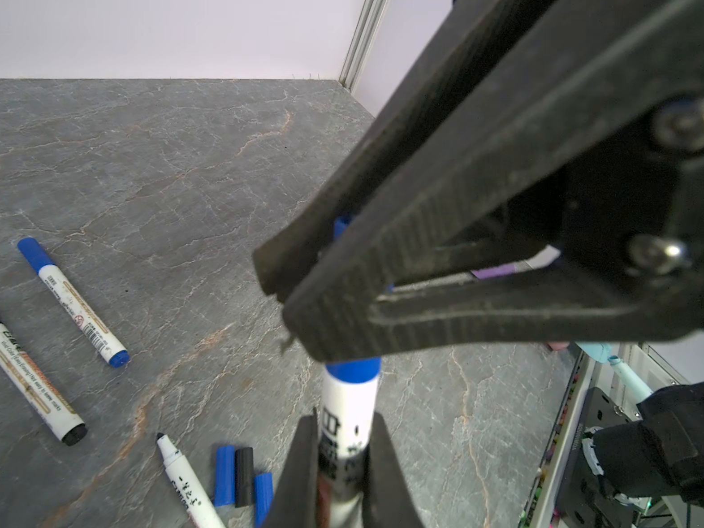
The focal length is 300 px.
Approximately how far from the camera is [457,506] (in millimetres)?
279

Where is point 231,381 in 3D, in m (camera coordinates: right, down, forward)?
(-0.105, 0.096, 0.259)

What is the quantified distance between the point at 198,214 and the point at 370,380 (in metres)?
0.338

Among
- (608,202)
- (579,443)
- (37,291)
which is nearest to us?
(608,202)

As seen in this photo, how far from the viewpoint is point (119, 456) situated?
0.662 feet

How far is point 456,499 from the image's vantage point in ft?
0.925

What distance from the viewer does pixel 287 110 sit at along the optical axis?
550 mm

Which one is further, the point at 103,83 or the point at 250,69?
the point at 250,69

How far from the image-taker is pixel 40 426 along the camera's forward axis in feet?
0.633

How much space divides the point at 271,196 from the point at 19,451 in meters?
0.316

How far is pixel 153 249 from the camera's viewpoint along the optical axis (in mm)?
295

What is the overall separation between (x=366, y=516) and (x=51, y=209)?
1.237ft

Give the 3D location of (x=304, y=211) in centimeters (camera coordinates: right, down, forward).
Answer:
(-1.0, -1.0, 6.4)

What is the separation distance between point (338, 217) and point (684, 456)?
0.395 metres

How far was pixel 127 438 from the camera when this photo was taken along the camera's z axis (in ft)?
0.686

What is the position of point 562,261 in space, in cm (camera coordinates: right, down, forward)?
(4.6, -0.1, 6.9)

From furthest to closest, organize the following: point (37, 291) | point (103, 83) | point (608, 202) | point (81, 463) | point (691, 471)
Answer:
1. point (103, 83)
2. point (691, 471)
3. point (37, 291)
4. point (81, 463)
5. point (608, 202)

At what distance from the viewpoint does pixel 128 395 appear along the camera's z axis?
0.223 m

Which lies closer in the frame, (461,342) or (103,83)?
(461,342)

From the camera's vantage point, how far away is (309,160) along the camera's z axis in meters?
0.489

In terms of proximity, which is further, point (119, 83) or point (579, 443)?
point (119, 83)

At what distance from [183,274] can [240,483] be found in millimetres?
183

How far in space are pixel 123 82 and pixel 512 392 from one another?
65.7 cm
